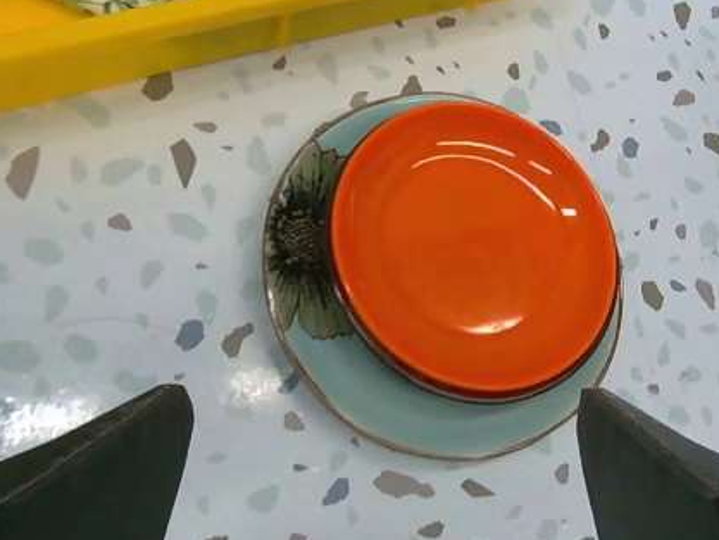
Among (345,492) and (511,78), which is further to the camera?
(511,78)

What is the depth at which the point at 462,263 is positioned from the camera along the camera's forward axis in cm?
34.0

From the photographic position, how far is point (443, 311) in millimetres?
329

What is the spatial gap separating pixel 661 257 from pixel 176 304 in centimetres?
28.5

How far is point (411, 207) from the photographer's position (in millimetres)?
342

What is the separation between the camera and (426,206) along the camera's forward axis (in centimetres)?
34.4

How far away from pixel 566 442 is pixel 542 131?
0.17m

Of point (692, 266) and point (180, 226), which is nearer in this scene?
point (180, 226)

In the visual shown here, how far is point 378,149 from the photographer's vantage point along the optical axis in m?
0.33

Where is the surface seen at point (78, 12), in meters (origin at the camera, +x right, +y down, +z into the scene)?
(-0.145, -0.133, 0.365)

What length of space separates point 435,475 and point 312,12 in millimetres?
248

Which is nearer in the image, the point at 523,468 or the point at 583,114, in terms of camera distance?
the point at 523,468

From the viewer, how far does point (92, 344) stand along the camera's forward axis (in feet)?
1.05

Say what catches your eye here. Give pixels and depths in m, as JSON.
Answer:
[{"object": "green plate", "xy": [314, 337], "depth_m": 0.328}, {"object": "red bowl", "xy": [476, 251], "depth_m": 0.343}]

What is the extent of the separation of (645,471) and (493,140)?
275mm

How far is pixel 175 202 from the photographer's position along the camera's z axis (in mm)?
349

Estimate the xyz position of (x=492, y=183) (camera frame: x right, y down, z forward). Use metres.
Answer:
(0.071, -0.046, 0.355)

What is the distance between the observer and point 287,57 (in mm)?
387
